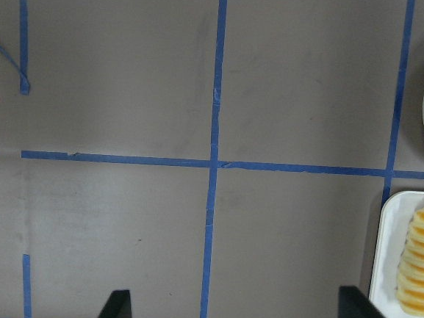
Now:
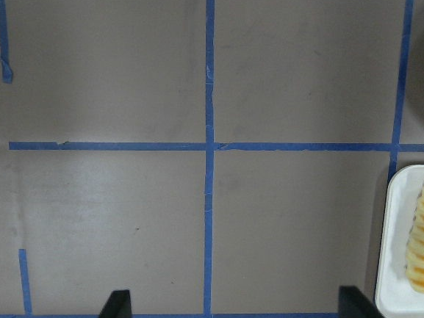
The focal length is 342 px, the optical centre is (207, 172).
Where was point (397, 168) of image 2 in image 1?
[391, 193]
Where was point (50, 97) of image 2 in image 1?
[64, 110]
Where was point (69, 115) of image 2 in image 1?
[81, 128]
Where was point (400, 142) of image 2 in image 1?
[394, 168]
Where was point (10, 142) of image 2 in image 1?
[23, 151]
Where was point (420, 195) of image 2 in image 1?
[412, 220]
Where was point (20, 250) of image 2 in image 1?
[25, 256]
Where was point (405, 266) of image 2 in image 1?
[395, 288]
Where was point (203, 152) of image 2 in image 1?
[207, 169]
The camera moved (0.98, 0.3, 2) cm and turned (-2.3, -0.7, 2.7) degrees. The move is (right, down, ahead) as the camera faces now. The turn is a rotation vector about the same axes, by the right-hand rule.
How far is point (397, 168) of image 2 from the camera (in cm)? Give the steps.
Same point in image 1: (391, 193)
Lens distortion: small
With the camera's turn undone = (391, 193) rotated by (2.3, 0.7, -2.7) degrees = (397, 171)
Disparity in y = 171 - 168 = 3 px, too small to triangulate
Depth ~ 44.7 cm
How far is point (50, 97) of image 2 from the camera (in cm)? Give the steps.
Same point in image 1: (64, 110)
Lens distortion: small
With the camera's turn undone = (64, 110) rotated by (2.3, 0.7, -2.7) degrees = (65, 103)
Disparity in x = 65 - 50 = 15 px
Pixels from centre = 65 - 207 = -142 px
Depth = (focal length * move right - pixels from centre * move ahead) / disparity = (342 * 0.98 - (-142) * 2) / 15 = (335.16 - (-284)) / 15 = 619.16 / 15 = 41.3 cm
